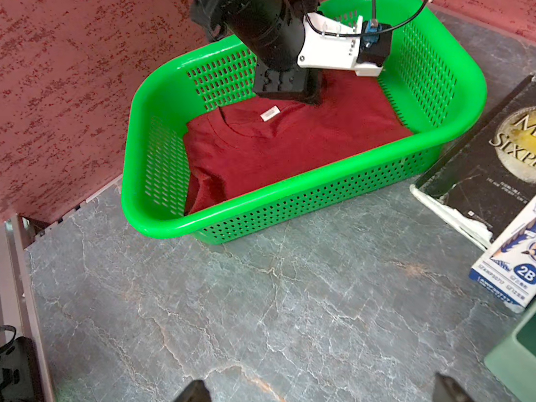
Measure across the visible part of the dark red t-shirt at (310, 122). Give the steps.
True size ≈ 27.0 cm
Edge pixels: (190, 166), (385, 96)
Size in the image = sqrt((385 - 190)^2 + (166 - 96)^2) = 207 px
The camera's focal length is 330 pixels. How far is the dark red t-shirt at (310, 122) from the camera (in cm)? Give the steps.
Distance = focal length * true size / size in the image = 330 * 27.0 / 207 = 43.0 cm
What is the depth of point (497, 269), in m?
0.281
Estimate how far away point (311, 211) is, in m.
0.388
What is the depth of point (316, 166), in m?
0.397
